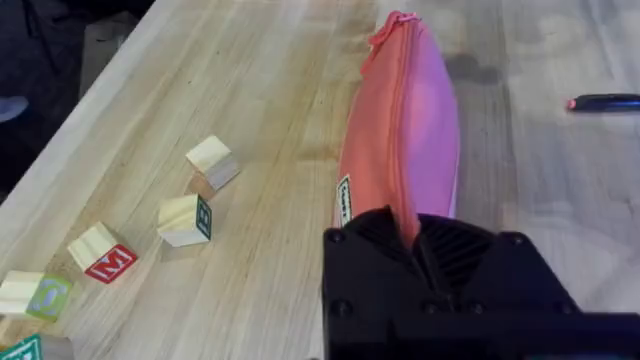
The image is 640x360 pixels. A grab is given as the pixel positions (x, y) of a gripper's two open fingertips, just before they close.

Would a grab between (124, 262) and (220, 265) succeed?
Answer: No

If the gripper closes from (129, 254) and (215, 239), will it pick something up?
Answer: No

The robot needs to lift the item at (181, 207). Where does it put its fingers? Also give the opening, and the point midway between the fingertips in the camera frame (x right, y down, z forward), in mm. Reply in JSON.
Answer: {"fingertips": [[151, 231], [231, 212]], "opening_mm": 67, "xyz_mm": [-102, 31, 297]}

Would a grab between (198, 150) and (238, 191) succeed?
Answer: Yes

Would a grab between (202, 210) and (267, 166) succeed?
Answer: No

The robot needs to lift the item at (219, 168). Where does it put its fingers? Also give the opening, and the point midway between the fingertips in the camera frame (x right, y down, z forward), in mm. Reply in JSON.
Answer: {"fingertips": [[192, 189], [240, 152]], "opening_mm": 53, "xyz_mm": [-88, -12, 323]}

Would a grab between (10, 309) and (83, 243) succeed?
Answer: No

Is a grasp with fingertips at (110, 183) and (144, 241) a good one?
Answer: No

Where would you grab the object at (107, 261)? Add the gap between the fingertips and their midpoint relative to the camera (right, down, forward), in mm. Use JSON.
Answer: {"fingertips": [[81, 280], [139, 233]], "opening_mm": 52, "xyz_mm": [-163, 57, 290]}

